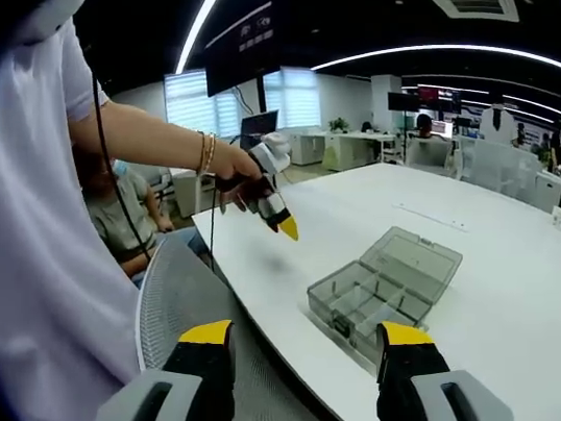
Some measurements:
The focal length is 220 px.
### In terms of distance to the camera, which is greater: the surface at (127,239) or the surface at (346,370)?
the surface at (127,239)

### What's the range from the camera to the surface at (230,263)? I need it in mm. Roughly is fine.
490 mm

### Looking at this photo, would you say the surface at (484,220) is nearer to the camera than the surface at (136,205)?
yes

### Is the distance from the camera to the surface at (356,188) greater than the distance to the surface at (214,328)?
yes

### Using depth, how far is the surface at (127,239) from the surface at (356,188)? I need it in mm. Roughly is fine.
1028 mm

